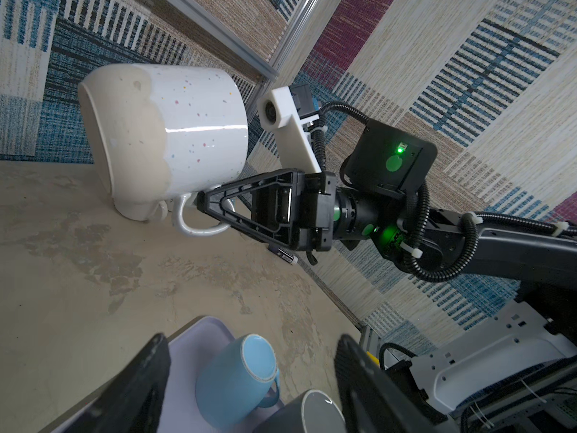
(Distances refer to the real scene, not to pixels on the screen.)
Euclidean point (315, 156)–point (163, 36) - 49.4 centimetres
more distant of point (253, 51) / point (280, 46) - Point (280, 46)
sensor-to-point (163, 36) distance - 48.7 centimetres
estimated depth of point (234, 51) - 59.5 centimetres
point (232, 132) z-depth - 16.4 centimetres
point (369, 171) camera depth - 25.7 centimetres
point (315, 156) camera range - 24.4 centimetres
